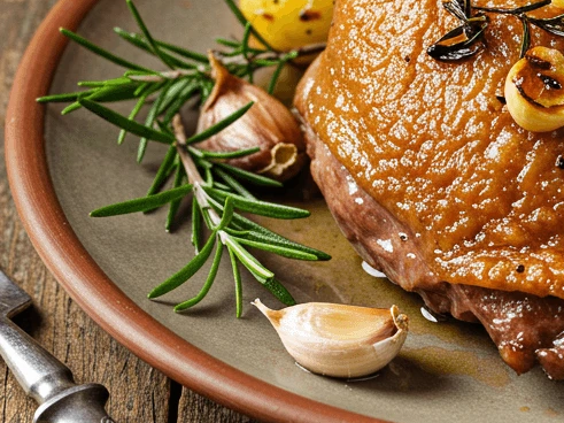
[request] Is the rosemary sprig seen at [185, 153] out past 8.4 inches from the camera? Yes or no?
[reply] Yes.
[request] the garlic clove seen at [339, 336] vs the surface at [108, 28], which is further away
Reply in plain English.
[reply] That would be the surface at [108, 28].
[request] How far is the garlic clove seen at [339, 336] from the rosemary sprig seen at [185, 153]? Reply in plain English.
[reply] About 2.8 inches apart.
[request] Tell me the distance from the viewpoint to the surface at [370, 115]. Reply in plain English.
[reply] The camera is 19.6 inches from the surface at [370, 115].
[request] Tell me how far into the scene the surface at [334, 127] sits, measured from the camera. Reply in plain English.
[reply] I'd say 19.8 inches.
